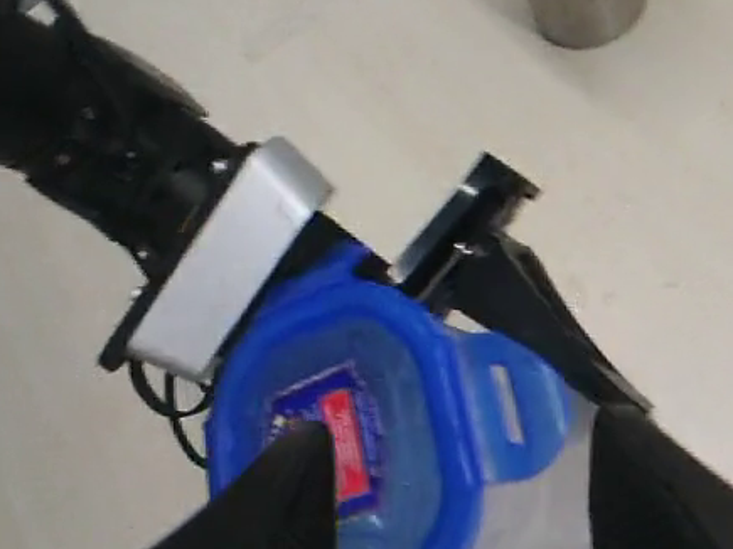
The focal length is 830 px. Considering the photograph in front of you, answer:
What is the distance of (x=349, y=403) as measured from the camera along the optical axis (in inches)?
8.20

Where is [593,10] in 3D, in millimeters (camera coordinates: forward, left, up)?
(420, -116, 135)

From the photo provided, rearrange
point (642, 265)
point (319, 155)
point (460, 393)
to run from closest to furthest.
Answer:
point (460, 393)
point (642, 265)
point (319, 155)

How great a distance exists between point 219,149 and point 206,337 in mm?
94

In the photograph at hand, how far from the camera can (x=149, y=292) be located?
240mm

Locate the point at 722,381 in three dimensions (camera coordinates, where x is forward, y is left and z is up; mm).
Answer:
(345, -151, -46)

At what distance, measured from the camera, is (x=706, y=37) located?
1.372ft

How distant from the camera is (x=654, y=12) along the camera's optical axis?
1.432 feet

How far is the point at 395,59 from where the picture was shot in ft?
1.588

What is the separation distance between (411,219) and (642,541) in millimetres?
352

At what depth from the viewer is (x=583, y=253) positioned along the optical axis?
0.390 m

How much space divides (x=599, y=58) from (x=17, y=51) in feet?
0.935

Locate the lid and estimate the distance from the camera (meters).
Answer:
(396, 482), 0.194 meters

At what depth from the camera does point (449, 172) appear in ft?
1.432

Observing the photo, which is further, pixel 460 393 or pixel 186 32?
pixel 186 32

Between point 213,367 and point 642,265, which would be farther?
point 642,265

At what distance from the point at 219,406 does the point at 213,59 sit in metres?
0.357

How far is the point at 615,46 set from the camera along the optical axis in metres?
0.436
